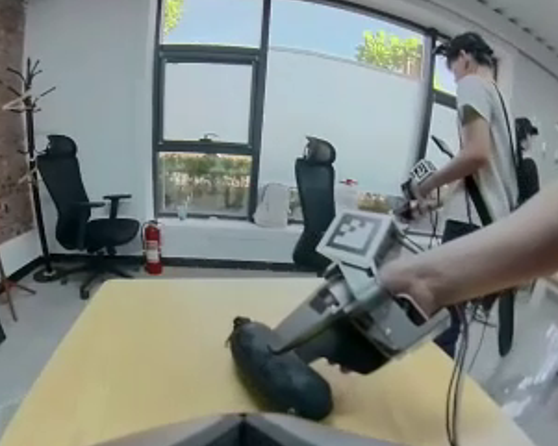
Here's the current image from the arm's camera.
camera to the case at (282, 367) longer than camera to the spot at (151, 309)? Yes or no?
No
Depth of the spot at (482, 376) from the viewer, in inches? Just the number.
47.5
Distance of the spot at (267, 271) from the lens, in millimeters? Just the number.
2509
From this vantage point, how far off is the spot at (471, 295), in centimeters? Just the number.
23.2
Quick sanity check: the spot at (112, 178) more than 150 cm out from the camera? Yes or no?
Yes
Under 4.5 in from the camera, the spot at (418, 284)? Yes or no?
No
